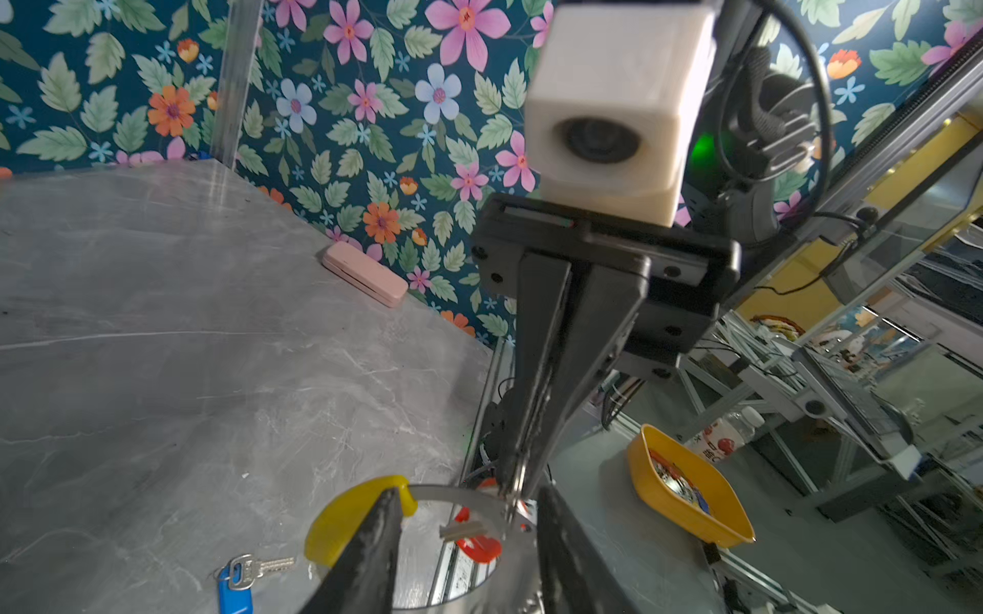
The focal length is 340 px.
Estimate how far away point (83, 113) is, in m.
0.512
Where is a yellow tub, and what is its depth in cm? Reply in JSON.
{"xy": [728, 529], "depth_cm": 62.5}
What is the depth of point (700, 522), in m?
0.632
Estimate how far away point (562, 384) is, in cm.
12.0
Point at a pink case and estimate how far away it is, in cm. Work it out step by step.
Pixel: (343, 261)
Endpoints: (328, 249), (402, 297)
Size in the image = √((402 - 328)² + (297 - 249)²) = 88 px
Real size ≈ 16.4 cm
Depth = focal length · real size / size in the image = 340 · 16.4 / 88 = 63.4 cm
